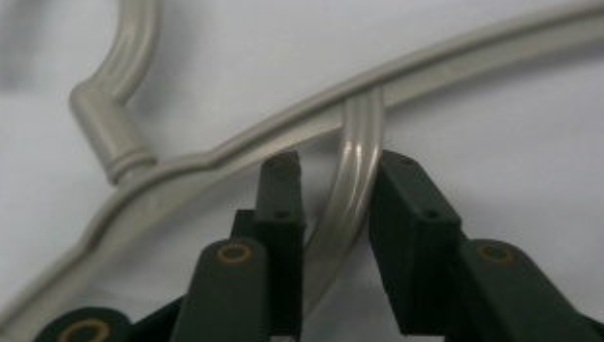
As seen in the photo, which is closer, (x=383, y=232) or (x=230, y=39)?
(x=383, y=232)

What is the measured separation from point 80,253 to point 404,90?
0.09 metres

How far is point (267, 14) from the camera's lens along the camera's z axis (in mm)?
121

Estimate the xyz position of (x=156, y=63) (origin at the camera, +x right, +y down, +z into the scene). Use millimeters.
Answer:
(-44, -32, 125)

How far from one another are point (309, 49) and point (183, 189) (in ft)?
0.18

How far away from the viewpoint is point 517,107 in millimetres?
111

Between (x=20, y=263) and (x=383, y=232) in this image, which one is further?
(x=20, y=263)

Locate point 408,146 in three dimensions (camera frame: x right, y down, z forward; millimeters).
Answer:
(29, -7, 114)

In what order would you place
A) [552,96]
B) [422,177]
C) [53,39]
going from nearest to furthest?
[422,177]
[552,96]
[53,39]

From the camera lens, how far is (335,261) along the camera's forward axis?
3.62 inches

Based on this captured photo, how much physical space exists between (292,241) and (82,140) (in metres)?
0.09

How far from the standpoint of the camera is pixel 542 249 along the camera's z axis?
0.358ft

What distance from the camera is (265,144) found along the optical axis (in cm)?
9.8

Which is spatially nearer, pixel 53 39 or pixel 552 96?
pixel 552 96

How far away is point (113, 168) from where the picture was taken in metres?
0.09

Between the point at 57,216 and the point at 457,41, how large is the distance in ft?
0.41

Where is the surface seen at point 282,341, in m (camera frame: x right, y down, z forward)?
(-0.005, 0.047, 0.117)

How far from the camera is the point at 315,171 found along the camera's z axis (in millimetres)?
100

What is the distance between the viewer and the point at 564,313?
56 millimetres

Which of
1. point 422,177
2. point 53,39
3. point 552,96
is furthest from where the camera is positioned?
point 53,39

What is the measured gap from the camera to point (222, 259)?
0.224ft

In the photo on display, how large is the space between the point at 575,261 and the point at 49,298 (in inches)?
5.28
